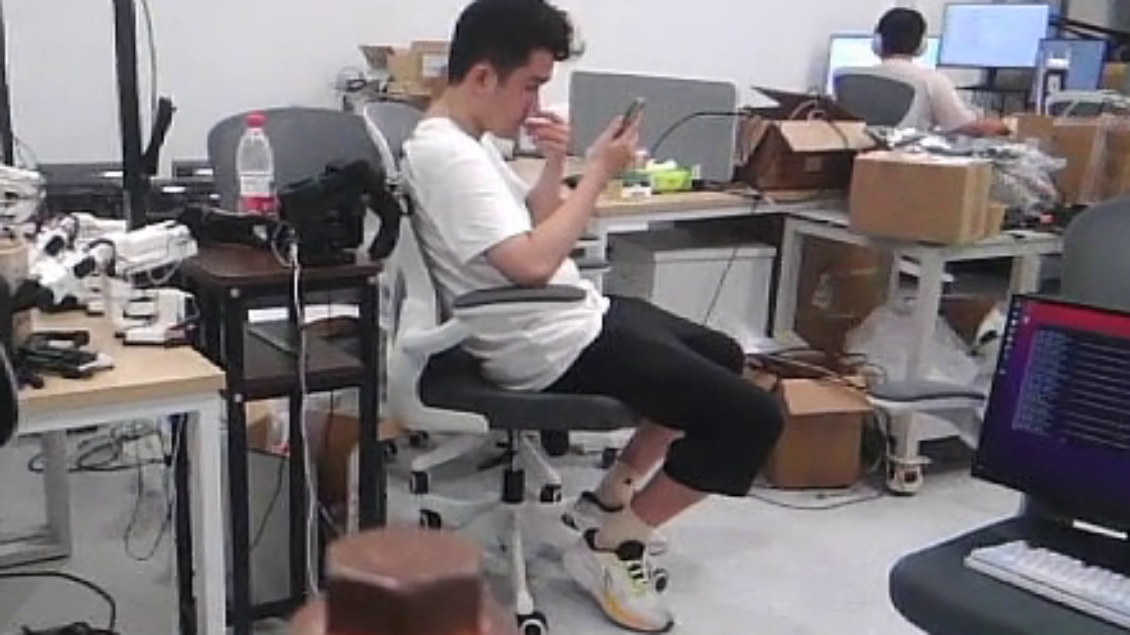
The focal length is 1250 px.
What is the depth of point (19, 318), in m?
1.85
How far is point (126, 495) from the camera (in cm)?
314.2
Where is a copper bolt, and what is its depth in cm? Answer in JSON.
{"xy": [403, 613], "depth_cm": 11.3}
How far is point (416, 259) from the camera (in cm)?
243.4
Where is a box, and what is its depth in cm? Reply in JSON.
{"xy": [926, 198], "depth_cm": 305.0}
